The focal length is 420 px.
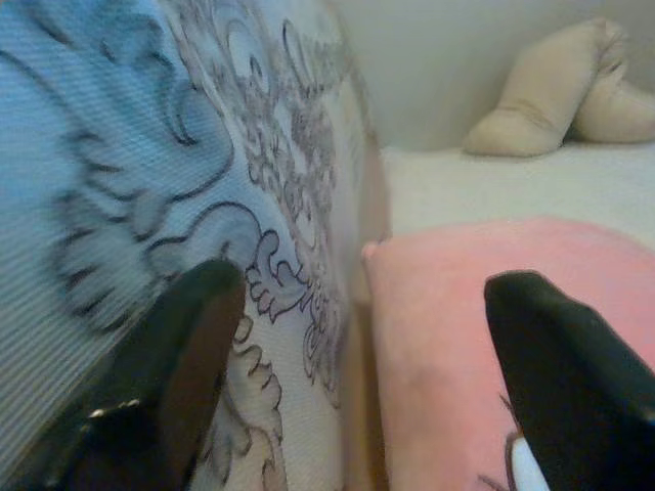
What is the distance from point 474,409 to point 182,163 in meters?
0.17

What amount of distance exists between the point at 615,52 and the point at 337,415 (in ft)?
3.98

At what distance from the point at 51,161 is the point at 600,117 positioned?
4.152 feet

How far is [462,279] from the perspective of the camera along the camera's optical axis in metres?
0.29

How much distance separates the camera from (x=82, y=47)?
8.6cm

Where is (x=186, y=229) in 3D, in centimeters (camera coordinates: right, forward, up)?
(-3.7, 10.8, 0.5)

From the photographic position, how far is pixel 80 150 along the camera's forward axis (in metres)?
0.08

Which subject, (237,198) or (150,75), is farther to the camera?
(237,198)

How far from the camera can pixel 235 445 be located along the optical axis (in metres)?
0.11

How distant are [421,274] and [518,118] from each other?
3.041 feet

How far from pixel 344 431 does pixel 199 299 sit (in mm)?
187

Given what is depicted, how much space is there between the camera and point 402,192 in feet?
2.86

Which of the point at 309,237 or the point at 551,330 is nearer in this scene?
the point at 551,330

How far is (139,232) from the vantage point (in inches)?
3.63

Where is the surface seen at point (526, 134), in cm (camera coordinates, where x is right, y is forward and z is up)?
(49.8, 104.1, 28.7)

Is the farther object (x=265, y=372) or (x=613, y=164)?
(x=613, y=164)

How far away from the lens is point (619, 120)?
3.377 feet

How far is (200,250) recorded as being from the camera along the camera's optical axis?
0.11 metres

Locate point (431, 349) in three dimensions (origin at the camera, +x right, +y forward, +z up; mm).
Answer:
(59, 239, -58)

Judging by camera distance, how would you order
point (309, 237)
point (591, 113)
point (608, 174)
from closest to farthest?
point (309, 237) → point (608, 174) → point (591, 113)

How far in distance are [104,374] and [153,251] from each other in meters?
0.04

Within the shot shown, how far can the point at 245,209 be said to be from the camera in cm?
13.7

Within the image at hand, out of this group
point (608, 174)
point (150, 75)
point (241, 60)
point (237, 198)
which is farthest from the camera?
point (608, 174)
